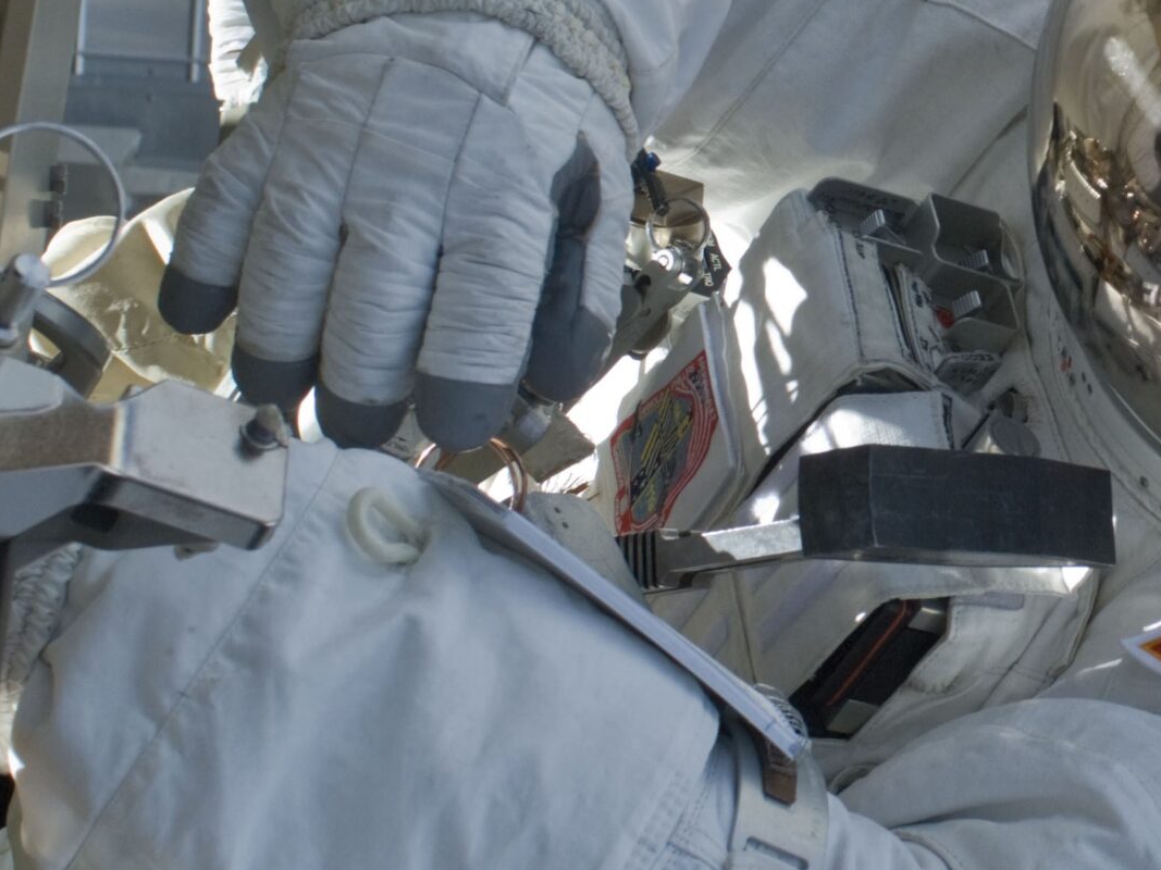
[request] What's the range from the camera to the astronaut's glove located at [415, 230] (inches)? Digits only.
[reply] 53.0
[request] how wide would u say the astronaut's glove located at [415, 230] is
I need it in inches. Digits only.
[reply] 6.2
